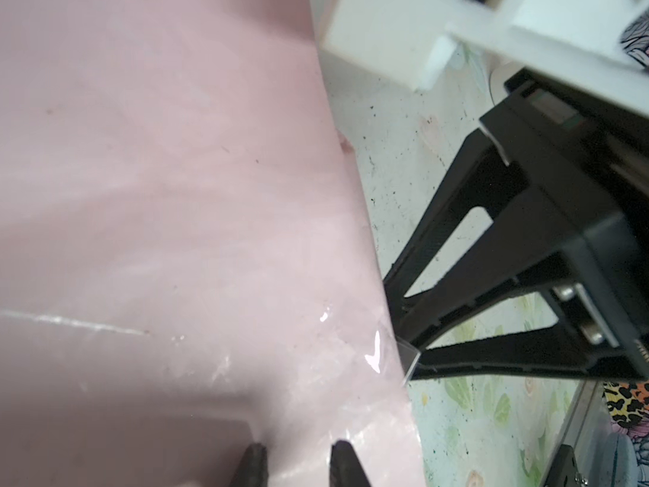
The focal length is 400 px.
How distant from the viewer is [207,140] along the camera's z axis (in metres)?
0.09

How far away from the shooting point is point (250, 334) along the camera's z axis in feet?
0.31

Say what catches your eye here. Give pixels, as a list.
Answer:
- clear tape strip (380, 345)

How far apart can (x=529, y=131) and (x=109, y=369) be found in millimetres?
128

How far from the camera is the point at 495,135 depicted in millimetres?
136

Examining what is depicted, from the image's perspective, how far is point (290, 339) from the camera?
10.2 cm

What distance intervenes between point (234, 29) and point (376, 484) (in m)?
0.12

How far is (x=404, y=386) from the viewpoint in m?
0.13

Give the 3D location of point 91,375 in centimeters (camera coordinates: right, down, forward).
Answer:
(-4.2, 2.2, 6.9)

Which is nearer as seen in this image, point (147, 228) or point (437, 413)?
point (147, 228)

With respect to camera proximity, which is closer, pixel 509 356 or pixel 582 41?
pixel 582 41

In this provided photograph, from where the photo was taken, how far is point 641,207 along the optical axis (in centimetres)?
10.0

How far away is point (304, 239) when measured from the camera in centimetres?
10.7

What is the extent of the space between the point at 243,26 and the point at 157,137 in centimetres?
3.7

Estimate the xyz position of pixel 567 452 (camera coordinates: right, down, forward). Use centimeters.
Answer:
(27.0, 21.9, 46.6)

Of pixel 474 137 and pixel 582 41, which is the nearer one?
pixel 582 41

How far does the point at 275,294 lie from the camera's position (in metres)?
0.10

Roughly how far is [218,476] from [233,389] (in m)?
0.02
